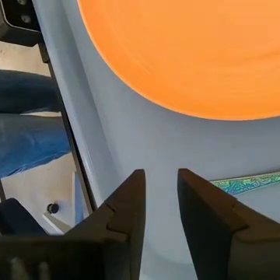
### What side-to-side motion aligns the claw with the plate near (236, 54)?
Right by 5.6 centimeters.

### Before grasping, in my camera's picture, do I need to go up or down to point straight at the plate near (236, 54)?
Up.

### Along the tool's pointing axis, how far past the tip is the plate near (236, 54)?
Approx. 9.3 centimeters.

